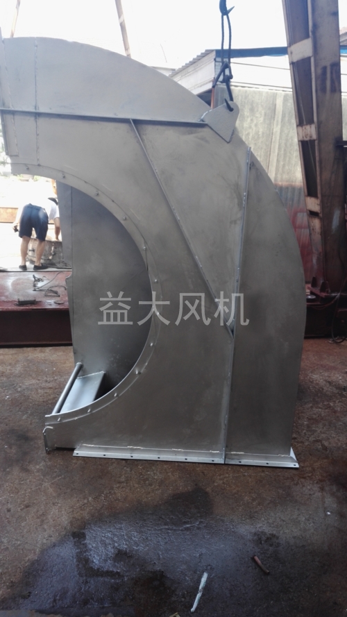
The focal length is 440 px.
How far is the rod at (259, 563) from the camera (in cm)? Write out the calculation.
Endpoints: (253, 556), (268, 574)
True size ≈ 9.9 cm
Size in pixels = √((268 - 253)² + (574 - 556)²) = 23 px
Depth = focal length · true size / size in pixels = 440 · 9.9 / 23 = 189.4 cm
